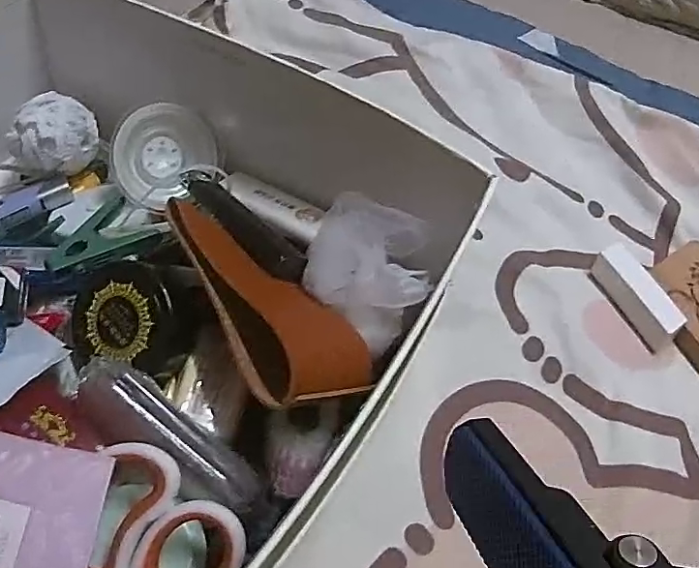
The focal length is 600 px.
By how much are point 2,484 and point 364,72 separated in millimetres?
359

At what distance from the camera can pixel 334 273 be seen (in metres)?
0.22

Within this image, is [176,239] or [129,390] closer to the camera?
[129,390]

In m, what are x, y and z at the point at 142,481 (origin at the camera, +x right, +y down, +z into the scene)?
(-0.061, 0.062, 0.170)

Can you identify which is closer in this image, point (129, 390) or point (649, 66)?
point (129, 390)

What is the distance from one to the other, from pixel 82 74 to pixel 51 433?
0.666ft

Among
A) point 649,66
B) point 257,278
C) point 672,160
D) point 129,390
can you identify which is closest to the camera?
point 129,390

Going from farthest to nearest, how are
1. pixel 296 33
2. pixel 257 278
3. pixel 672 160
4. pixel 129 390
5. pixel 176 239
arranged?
pixel 296 33 → pixel 672 160 → pixel 176 239 → pixel 257 278 → pixel 129 390

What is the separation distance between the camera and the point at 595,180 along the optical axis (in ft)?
1.24

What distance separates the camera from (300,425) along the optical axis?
21.2cm

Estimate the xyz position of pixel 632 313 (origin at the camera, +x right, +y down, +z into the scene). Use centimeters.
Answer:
(16.4, 1.8, 31.5)

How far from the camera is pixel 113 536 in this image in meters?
0.17

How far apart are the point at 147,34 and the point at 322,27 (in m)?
0.21

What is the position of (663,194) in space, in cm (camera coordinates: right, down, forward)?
(21.9, -5.6, 36.7)

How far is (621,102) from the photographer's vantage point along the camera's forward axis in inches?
15.51

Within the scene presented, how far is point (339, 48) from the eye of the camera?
419mm

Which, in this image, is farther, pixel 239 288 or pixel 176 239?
pixel 176 239

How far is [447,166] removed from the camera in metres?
0.22

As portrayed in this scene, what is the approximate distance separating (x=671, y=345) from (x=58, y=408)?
1.032 ft

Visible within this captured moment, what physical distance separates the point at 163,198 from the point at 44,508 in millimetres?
152

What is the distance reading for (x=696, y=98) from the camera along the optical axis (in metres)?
0.42

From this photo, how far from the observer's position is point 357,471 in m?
0.26

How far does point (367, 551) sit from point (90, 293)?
0.15m
